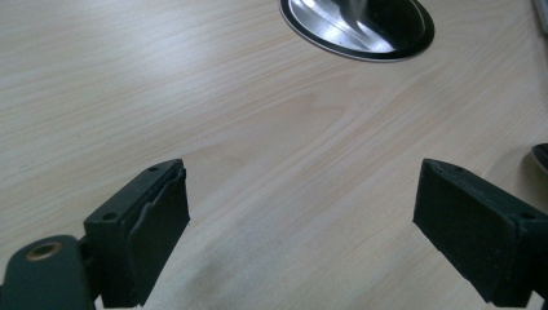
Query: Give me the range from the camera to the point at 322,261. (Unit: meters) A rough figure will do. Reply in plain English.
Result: The camera is separated from the point at 322,261 by 0.14 meters.
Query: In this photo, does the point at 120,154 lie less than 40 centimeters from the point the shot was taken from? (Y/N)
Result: Y
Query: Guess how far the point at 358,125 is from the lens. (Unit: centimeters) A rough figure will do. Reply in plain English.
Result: The range from the camera to the point at 358,125 is 19 centimeters.
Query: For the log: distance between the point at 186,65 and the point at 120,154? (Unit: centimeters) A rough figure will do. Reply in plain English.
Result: As the crow flies, the point at 186,65 to the point at 120,154 is 8 centimeters.
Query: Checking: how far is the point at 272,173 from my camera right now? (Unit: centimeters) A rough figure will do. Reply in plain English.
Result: Seen from the camera, the point at 272,173 lies at a depth of 17 centimeters.
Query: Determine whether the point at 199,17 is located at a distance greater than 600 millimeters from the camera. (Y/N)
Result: N
